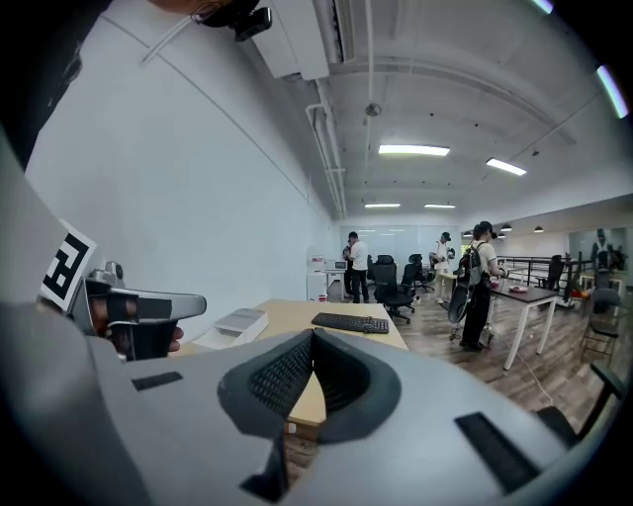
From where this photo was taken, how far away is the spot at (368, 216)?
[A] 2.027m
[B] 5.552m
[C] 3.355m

[B] 5.552m

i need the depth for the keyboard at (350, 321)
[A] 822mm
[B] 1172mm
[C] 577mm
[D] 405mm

[A] 822mm

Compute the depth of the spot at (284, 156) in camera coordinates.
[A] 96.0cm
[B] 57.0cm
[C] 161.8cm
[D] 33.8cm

[C] 161.8cm

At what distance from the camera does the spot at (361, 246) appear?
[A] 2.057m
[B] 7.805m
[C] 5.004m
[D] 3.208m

[D] 3.208m

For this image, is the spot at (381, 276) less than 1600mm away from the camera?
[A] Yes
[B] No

[B] No

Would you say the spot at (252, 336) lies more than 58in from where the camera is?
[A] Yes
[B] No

[B] No

